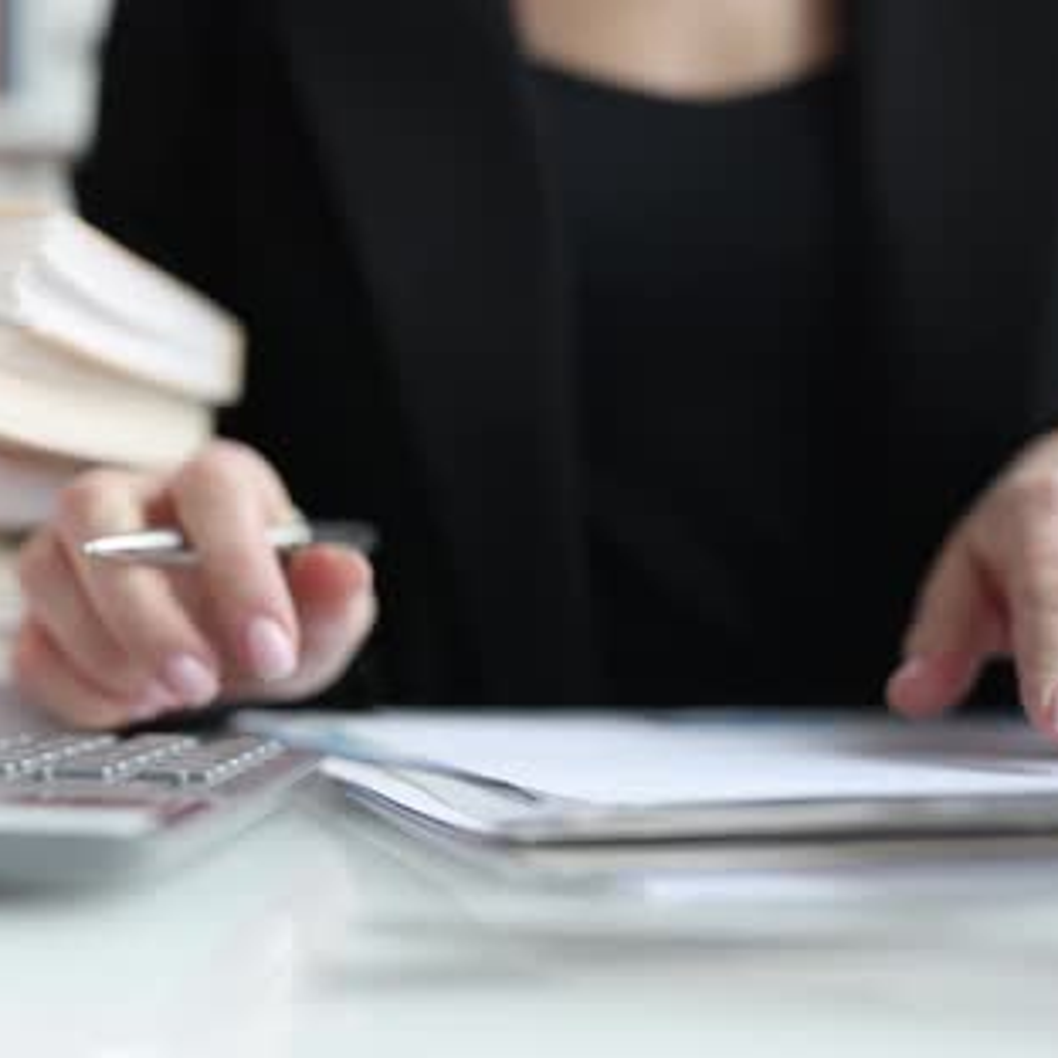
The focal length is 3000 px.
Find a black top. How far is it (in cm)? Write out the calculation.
Pixel: (713, 374)
Endpoints: (700, 103), (727, 700)
Apparent size = sqrt((727 - 700)^2 + (700 - 103)^2) = 598 px
Physical size ≈ 28.3 cm
Depth = focal length * physical size / apparent size = 3000 * 28.3 / 598 = 142.0 cm
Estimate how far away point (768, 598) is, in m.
1.41
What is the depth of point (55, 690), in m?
0.92
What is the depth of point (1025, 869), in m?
0.64
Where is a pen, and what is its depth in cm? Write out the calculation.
Pixel: (184, 557)
Endpoints: (79, 551), (374, 534)
Apparent size = sqrt((374 - 79)^2 + (551 - 534)^2) = 295 px
Physical size ≈ 8.7 cm
Depth = focal length * physical size / apparent size = 3000 * 8.7 / 295 = 88.5 cm
